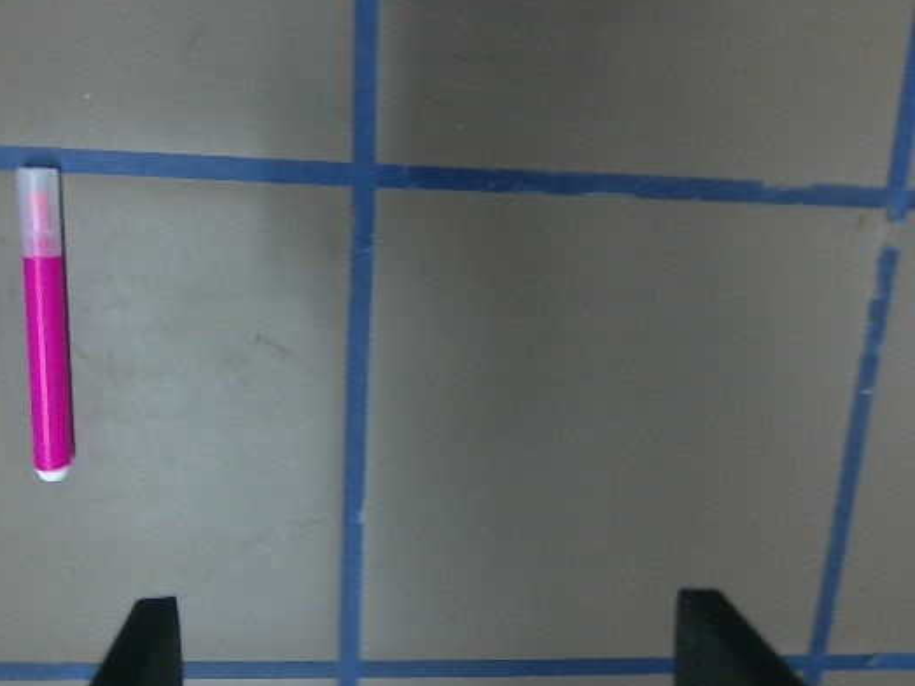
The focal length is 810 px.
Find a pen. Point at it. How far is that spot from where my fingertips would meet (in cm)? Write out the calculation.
Where the fingertips would meet: at (422, 611), depth: about 16.0 cm
Pen: at (48, 326), depth: about 33.5 cm
Ahead = object depth - fingertip depth = 33.5 - 16.0 = 17.5 cm
Right of the fingertips: about -14.1 cm
Down from the fingertips: about -5.5 cm
Distance = sqrt(ahead^2 + right^2 + down^2) = sqrt(17.5^2 + (-14.1)^2 + (-5.5)^2) = 23.1 cm
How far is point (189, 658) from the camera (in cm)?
37.8
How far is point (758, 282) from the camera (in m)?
0.355
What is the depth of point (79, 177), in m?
0.328
